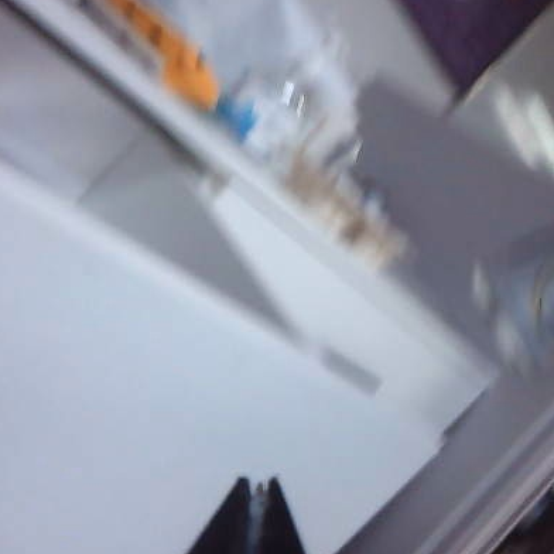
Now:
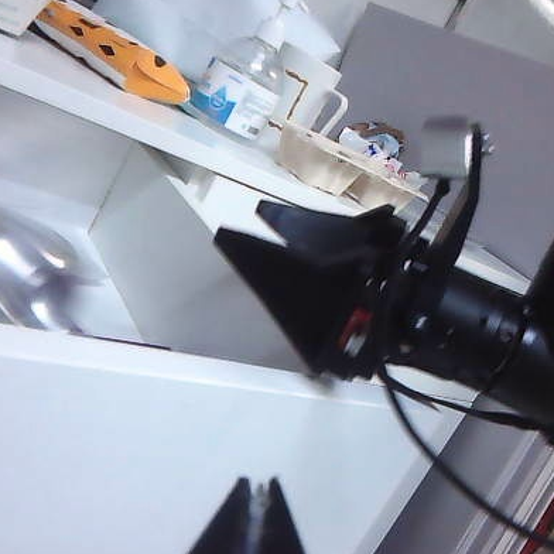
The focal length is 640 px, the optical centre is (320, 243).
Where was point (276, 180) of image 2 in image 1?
[287, 200]
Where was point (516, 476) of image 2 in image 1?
out of view
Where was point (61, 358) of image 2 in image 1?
[162, 282]
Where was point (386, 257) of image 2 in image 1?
moved
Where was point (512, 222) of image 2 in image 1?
[476, 304]
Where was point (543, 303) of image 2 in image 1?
moved
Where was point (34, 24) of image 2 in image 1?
out of view
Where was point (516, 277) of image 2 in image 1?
[473, 357]
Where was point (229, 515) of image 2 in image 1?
on the gripper
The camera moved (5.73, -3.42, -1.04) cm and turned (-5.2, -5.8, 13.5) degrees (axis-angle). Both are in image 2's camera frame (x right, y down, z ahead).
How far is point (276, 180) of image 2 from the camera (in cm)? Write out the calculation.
Same point in image 1: (287, 200)
Lens distortion: small
With the camera's turn undone = (287, 200) rotated by (5.2, 5.8, -13.5) degrees = (335, 143)
Shift in x = 335 − 276 = 59 px
Pixels from centre = 335 − 320 = 15 px
Depth = (focal length × move right − pixels from centre × move ahead) ÷ shift = (640 × 5.73 − 15 × (-1.04)) ÷ 59 = (3667.2 − (-15.6)) ÷ 59 = 3682.8 ÷ 59 = 62.4 cm
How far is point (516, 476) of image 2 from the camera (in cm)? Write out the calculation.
Same point in image 1: out of view, so can't triangulate
Estimated depth ≈ 96.5 cm
